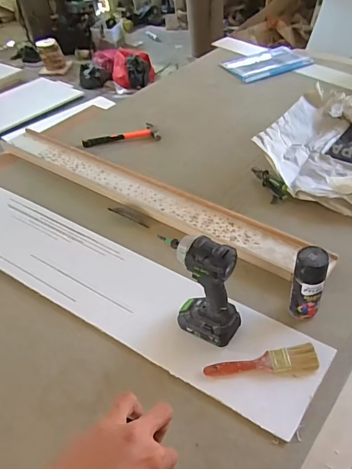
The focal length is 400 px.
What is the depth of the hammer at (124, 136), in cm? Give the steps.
Edges: (82, 141), (158, 132)
Physical size across the line of sight ~ 26.4 cm
Size in pixels = sqrt((158 - 82)**2 + (141 - 132)**2) = 77 px
Distance = focal length * physical size / size in pixels = 400 * 26.4 / 77 = 137.1 cm
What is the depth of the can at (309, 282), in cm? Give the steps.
Edges: (316, 246), (301, 319)
Physical size across the line of sight ~ 15.4 cm
Size in pixels = sqrt((316 - 301)**2 + (319 - 246)**2) = 75 px
Distance = focal length * physical size / size in pixels = 400 * 15.4 / 75 = 82.1 cm
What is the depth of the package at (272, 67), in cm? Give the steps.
Edges: (221, 66), (312, 61)
Physical size across the line of sight ~ 39.5 cm
Size in pixels = sqrt((312 - 221)**2 + (66 - 61)**2) = 91 px
Distance = focal length * physical size / size in pixels = 400 * 39.5 / 91 = 173.6 cm
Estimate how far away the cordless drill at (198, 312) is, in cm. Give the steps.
Edges: (203, 235), (203, 340)
Physical size across the line of sight ~ 20.0 cm
Size in pixels = 340 - 235 = 105 px
Distance = focal length * physical size / size in pixels = 400 * 20.0 / 105 = 76.2 cm
